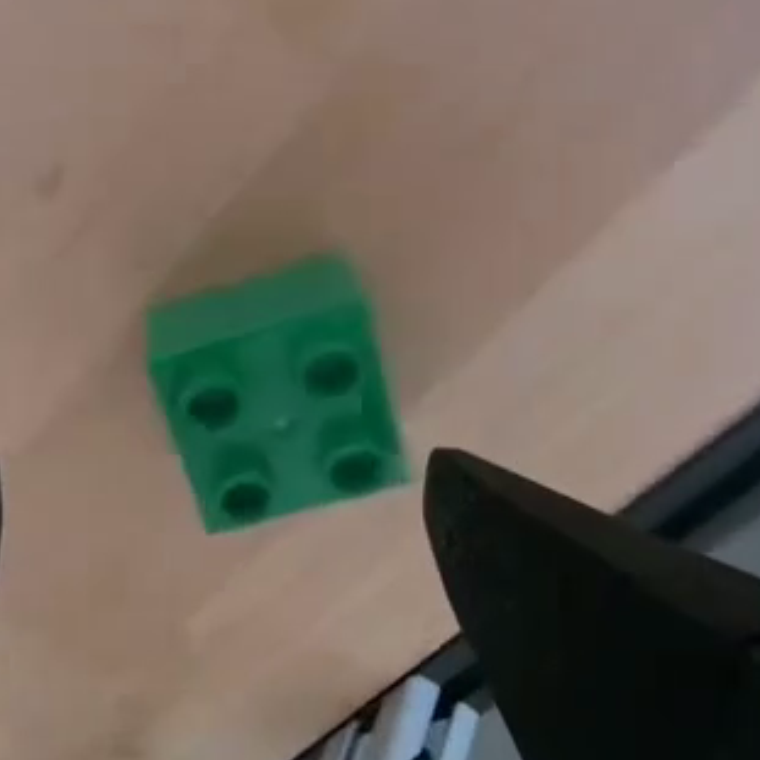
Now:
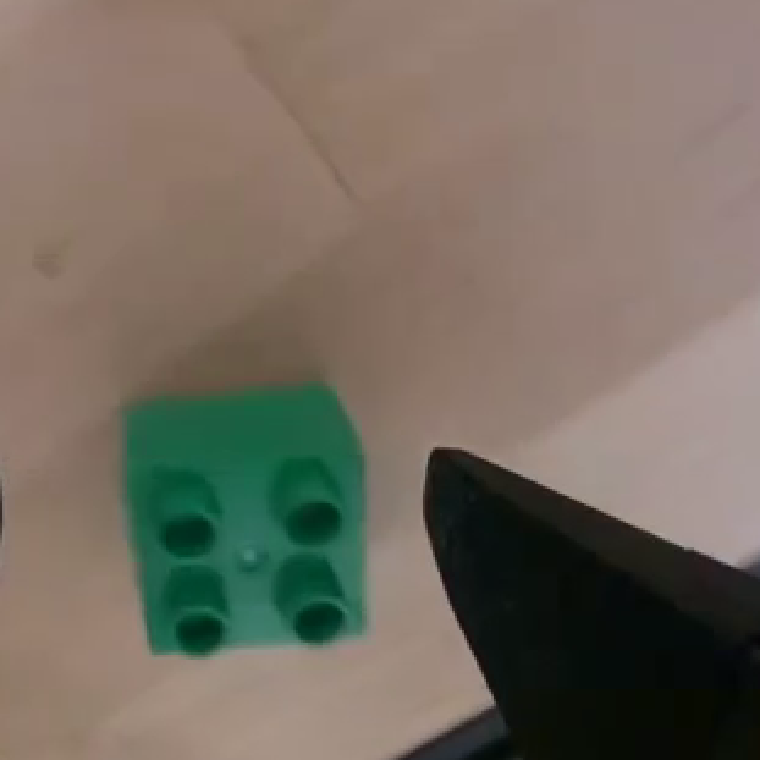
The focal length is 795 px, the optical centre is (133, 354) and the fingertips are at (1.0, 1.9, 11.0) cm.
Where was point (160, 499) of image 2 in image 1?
[185, 381]
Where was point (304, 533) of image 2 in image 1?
[325, 388]
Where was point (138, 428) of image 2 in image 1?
[161, 326]
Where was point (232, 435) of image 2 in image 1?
[251, 315]
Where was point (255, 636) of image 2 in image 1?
[297, 499]
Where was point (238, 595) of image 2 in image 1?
[275, 459]
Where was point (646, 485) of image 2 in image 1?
[670, 306]
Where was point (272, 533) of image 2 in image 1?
[296, 395]
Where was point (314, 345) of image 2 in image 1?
[311, 215]
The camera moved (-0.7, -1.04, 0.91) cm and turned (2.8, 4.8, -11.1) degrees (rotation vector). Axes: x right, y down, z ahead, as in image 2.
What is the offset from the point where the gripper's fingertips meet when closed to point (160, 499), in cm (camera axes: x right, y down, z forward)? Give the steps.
Match in image 1: (185, 381)
Lens distortion: small
Without the rotation = (185, 381) rotated by (-2.8, -4.8, 11.1) degrees = (109, 423)
Disparity in y = 423 - 499 = -76 px
Pixels from centre = 423 - 354 = 69 px
Depth = (focal length × move down - pixels from centre × move ahead) / disparity = (795 × (-1.04) - 69 × 0.91) / (-76) = (-826.8 - 62.79) / (-76) = -889.59 / (-76) = 11.7 cm
Right of the camera = (x - centre x) × depth / focal length = (160 - 133) × 11.7 / 795 = 0.4 cm
Down from the camera = (y - centre y) × depth / focal length = (499 - 354) × 11.7 / 795 = 2.1 cm
From the fingertips = (right, down, depth) - fingertips = (0.4, 2.1, 11.7) - (1.0, 1.9, 11.0) = (-0.6, 0.2, 0.7) cm
Would the fingertips close on that exact spot? maybe
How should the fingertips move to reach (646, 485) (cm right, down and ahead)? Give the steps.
Match in image 1: (670, 306)
Lens distortion: small
Without the rotation = (670, 306) rotated by (-2.8, -4.8, 11.1) degrees = (575, 439)
Disparity in x = 575 - 646 = -71 px
Pixels from centre = 575 - 133 = 442 px
Depth = (focal length × move right - pixels from centre × move ahead) / disparity = (795 × (-0.7) - 442 × 0.91) / (-71) = (-556.5 - 402.22) / (-71) = -958.72 / (-71) = 13.5 cm
Right of the camera = (x - centre x) × depth / focal length = (646 - 133) × 13.5 / 795 = 8.7 cm
Down from the camera = (y - centre y) × depth / focal length = (485 - 354) × 13.5 / 795 = 2.2 cm
From the fingertips = (right, down, depth) - fingertips = (8.7, 2.2, 13.5) - (1.0, 1.9, 11.0) = (7.7, 0.3, 2.5) cm
Would the fingertips close on that exact spot? no
